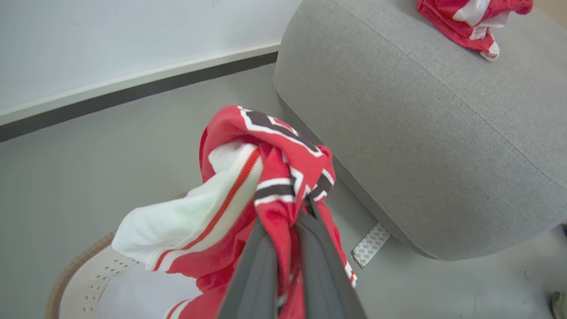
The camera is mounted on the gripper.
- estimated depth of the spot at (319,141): 48.4 cm
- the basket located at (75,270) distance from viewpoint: 23.7 cm
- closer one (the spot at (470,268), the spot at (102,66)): the spot at (102,66)
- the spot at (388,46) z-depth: 31.9 cm
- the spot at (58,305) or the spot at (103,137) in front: the spot at (58,305)
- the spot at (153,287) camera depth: 32.4 cm
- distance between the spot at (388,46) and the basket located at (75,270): 51.0 cm
